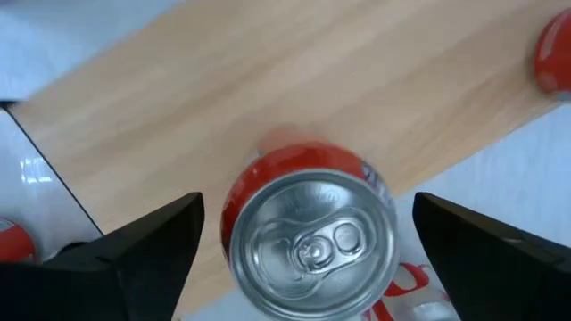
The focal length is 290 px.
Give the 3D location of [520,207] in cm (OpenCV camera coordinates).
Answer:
(22.7, 4.5, 27.5)

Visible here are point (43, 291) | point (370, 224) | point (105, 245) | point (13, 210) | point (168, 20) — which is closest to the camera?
point (43, 291)

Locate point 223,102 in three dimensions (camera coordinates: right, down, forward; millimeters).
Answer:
(-43, -41, 201)

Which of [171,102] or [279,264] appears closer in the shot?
[279,264]

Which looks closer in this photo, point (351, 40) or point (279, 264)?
point (279, 264)

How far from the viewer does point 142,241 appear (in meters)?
0.069

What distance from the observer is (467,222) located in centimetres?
8.0

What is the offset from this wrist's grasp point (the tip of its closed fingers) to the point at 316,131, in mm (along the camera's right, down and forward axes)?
(12, -40, 99)

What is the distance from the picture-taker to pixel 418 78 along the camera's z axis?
20.5 centimetres

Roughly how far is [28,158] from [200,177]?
160 millimetres

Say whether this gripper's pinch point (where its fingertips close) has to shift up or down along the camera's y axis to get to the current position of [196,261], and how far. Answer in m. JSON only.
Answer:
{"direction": "down", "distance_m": 0.059}

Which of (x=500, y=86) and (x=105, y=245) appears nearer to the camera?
(x=105, y=245)

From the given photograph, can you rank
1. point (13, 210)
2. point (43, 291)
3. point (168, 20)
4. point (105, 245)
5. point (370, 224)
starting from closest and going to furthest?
point (43, 291), point (105, 245), point (370, 224), point (168, 20), point (13, 210)

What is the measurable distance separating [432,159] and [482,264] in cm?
15.5

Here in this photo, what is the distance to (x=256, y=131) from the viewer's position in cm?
20.6

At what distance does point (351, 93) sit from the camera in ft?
0.670

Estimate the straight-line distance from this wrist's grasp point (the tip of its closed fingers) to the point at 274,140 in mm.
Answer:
105

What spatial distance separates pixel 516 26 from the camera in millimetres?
202

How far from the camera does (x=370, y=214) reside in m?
0.092

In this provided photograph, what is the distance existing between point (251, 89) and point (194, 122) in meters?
0.046

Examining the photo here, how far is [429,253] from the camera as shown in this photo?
101mm

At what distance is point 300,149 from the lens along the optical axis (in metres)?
0.101

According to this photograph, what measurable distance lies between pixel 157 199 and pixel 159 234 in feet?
0.489

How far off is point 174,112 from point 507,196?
30.6 cm

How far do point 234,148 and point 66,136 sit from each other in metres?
0.118

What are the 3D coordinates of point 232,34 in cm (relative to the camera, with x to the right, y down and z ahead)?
(-3.6, -8.5, 19.3)

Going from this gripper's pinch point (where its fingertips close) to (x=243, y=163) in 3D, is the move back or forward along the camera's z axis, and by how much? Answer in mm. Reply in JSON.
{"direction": "forward", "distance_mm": 100}
